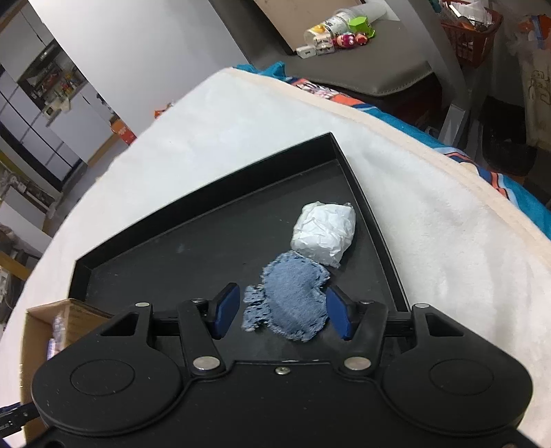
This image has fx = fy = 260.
| distance from camera to the tray at (206, 206) | 24.2 cm |
| distance from camera to point (496, 157) | 35.6 cm |
| distance from camera to point (70, 155) | 202.1 cm |
